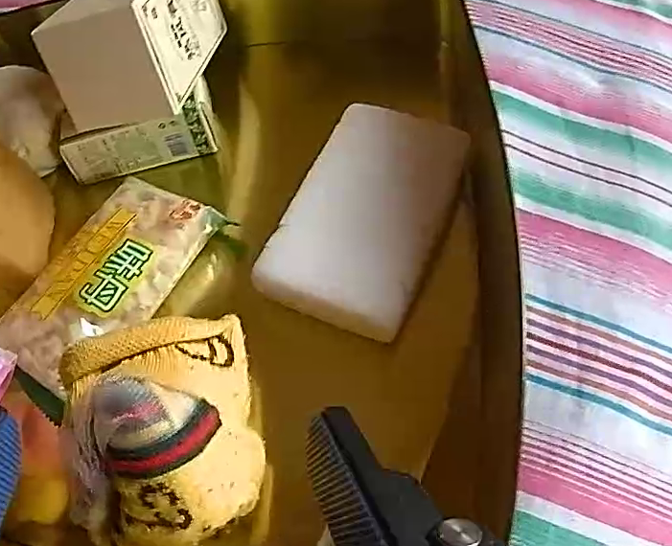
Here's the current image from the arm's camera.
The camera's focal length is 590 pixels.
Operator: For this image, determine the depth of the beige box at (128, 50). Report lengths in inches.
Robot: Somewhere near 8.2 in.
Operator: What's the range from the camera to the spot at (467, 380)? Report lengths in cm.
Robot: Around 21.0 cm.
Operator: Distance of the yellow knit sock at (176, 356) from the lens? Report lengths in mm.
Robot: I'd estimate 165 mm.
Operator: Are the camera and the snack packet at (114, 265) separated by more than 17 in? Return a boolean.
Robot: false
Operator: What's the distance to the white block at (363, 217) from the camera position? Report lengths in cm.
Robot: Depth: 22.4 cm.
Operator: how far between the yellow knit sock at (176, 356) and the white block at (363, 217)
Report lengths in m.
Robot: I'd say 0.093 m.
